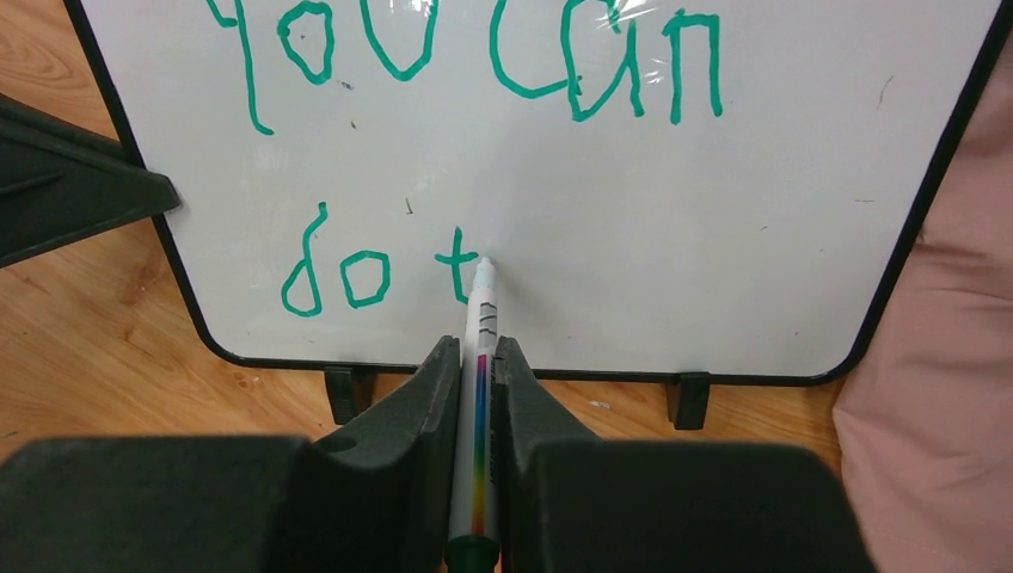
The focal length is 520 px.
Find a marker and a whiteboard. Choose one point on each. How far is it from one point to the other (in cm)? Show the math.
Marker: pixel (473, 540), depth ≈ 8.4 cm
Whiteboard: pixel (669, 149), depth ≈ 18.1 cm
Gap across the image ≈ 11.0 cm
Depth gap = 18.1 - 8.4 = 9.7 cm
Total distance = √(gap across the image² + depth gap²) = √(11.0² + 9.7²) = 14.7 cm
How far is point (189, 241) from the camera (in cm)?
21.6
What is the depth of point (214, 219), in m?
0.210
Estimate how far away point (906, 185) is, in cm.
17.9
